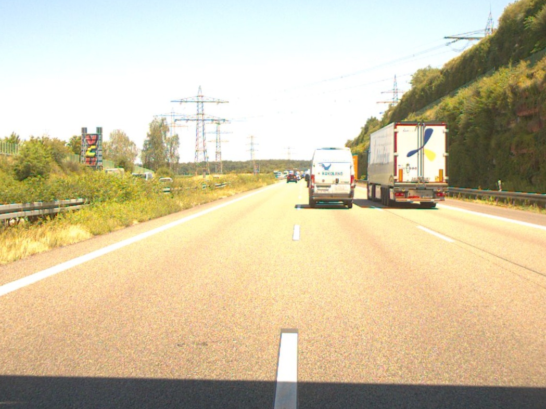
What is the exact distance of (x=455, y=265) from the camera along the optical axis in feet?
46.9

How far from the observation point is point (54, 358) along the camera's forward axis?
7.02m

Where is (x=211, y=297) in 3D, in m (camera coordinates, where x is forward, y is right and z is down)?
(10.43, -0.76, 1.09)

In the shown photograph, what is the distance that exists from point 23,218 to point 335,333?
1424 centimetres

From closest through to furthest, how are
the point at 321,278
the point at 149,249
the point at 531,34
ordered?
the point at 321,278 → the point at 149,249 → the point at 531,34

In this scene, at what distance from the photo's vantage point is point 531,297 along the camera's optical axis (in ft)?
34.4

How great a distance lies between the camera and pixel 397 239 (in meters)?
19.9

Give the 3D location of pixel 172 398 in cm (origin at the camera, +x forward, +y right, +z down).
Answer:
(583, -69, 126)

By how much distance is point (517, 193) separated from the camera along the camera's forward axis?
139 feet

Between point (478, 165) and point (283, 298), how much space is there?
58418 mm

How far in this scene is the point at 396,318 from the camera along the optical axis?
9.03 meters

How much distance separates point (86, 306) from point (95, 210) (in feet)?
51.2

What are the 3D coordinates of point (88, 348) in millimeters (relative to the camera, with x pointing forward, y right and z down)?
(7440, -1602, 1197)

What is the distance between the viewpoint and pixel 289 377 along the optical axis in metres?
6.40

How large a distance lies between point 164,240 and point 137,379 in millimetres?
13117

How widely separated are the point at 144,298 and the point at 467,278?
4.81 m

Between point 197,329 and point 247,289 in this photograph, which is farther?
point 247,289

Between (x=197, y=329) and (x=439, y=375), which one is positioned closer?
(x=439, y=375)

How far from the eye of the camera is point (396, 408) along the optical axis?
18.1ft

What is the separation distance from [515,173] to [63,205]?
122 ft

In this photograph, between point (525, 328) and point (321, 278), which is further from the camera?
point (321, 278)

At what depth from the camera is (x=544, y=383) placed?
6171 mm

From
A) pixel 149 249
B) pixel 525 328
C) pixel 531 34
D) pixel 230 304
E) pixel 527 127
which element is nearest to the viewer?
pixel 525 328
